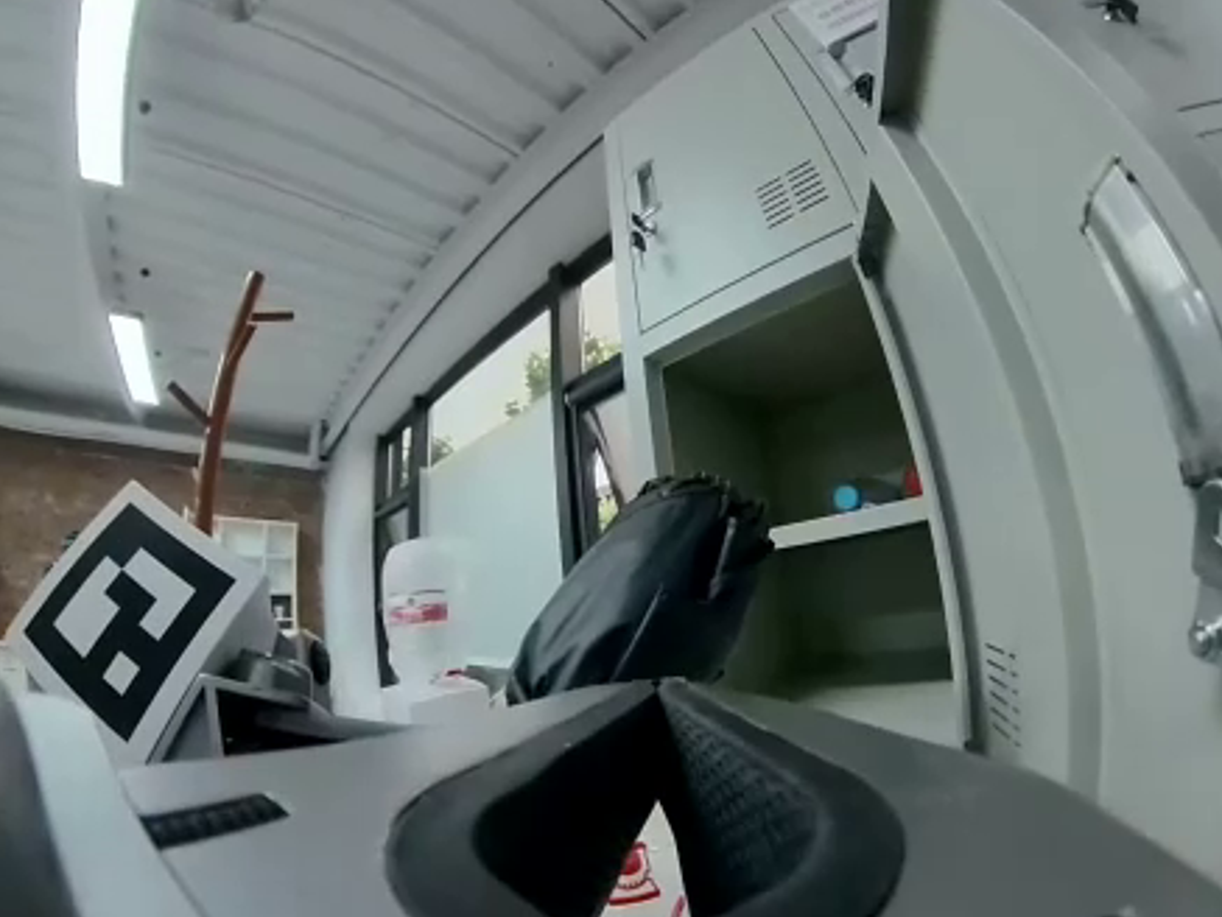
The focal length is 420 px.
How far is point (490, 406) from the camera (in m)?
2.217
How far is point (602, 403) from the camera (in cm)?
168.0
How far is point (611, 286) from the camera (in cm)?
172.1
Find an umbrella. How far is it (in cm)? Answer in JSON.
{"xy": [638, 574], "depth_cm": 15.6}
